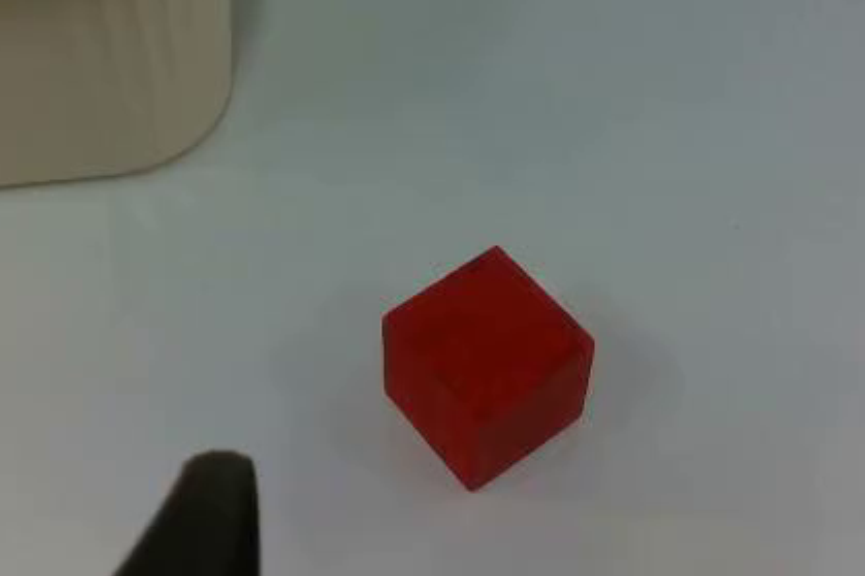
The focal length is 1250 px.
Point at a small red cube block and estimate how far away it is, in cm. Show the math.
Location: (486, 360)
Edge pixels: (430, 287), (545, 441)
Apparent size = √((545 − 430)² + (441 − 287)²) = 192 px
Physical size ≈ 6.4 cm
Distance from the camera = focal length × physical size ÷ apparent size = 1250 × 6.4 ÷ 192 = 41.7 cm
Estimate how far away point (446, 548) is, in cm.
40.6
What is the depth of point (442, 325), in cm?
40.2
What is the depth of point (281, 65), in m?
0.553
